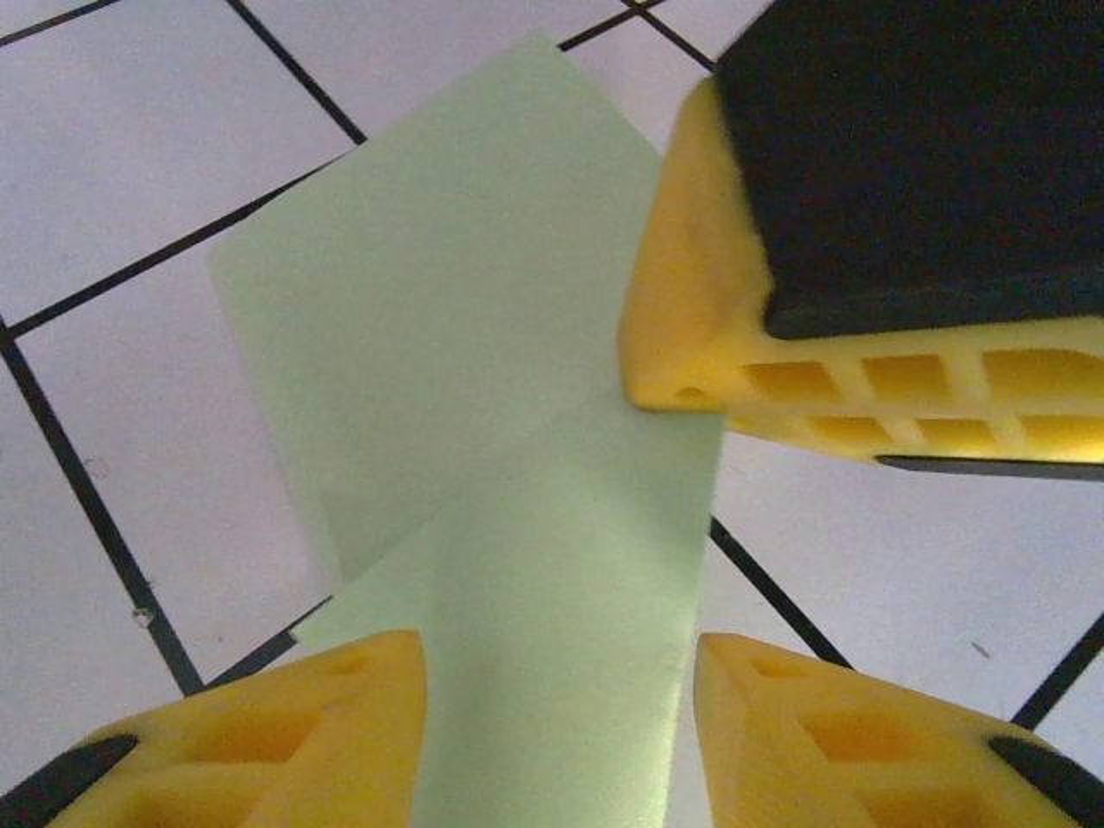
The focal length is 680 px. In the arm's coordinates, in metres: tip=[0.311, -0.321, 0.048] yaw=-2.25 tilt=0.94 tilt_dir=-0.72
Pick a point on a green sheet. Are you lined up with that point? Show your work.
Green sheet: at (423, 301)
Spot straight below the gripper: (549, 688)
Offset right in the image ~ -0.030 m
Offset up in the image ~ 0.089 m
Image right, in the arm's axes = (cos(yaw), sin(yaw)) = (cos(-2.25), sin(-2.25)) = (-0.628, -0.778)
Image up, in the arm's axes = (-sin(yaw), cos(yaw)) = (0.778, -0.628)
Move = offset right * image right + offset up * image up = -0.030 * (-0.628, -0.778) + 0.089 * (0.778, -0.628) = (0.088, -0.033) m
Target = tip + move = (0.311, -0.321) + (0.088, -0.033) = (0.399, -0.354) m
Length of the move = sqrt(0.088**2 + (-0.033)**2) = 0.094 m
Lined up (within 0.02 m)? 0.094 >= 0.02, so no
